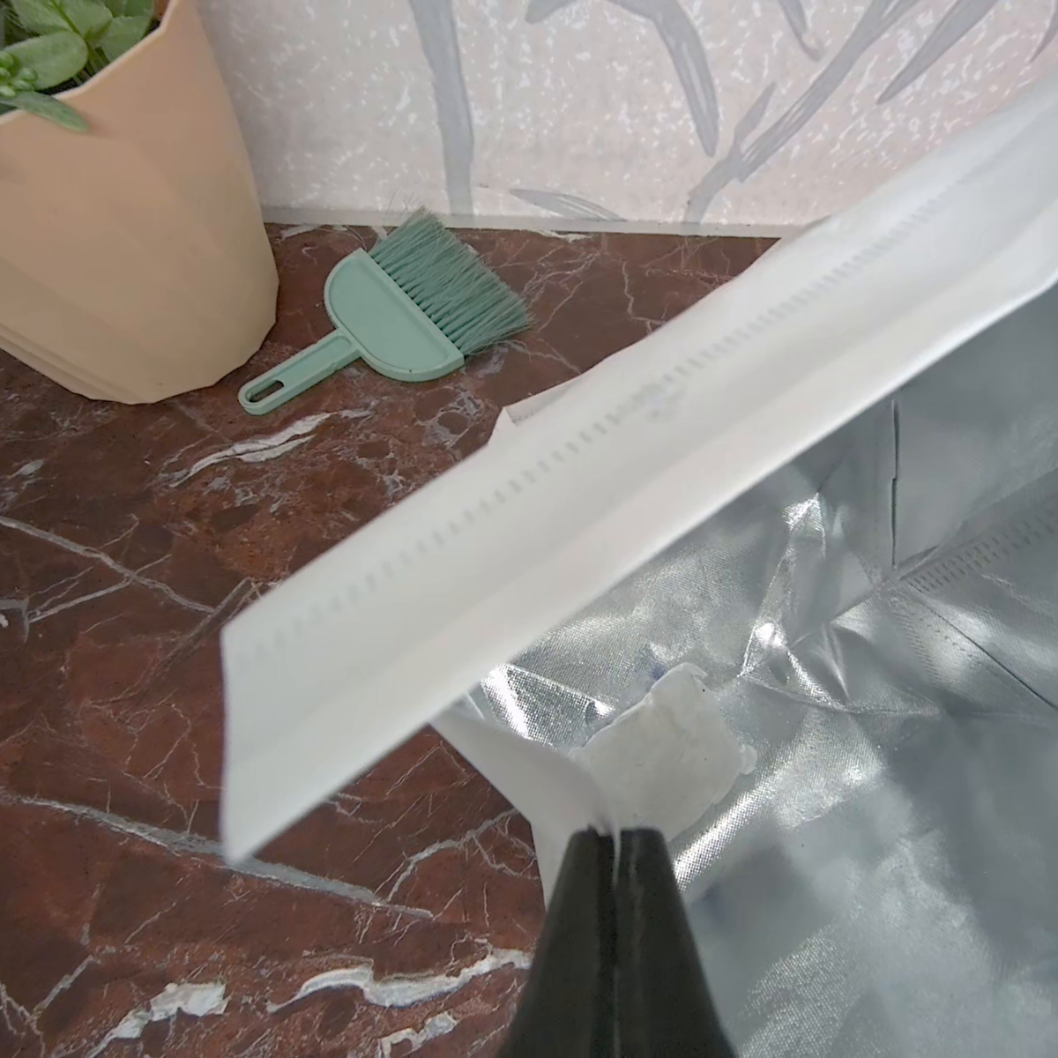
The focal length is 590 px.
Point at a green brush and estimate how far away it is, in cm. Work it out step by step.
Pixel: (418, 306)
Edges: (251, 412), (481, 263)
Apparent size = √((481 − 251)² + (412 − 263)²) = 274 px
Physical size ≈ 18.9 cm
Distance = focal length × physical size / apparent size = 590 × 18.9 / 274 = 40.7 cm
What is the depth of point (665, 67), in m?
0.434
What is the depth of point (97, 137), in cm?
24.6
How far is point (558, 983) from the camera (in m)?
0.065
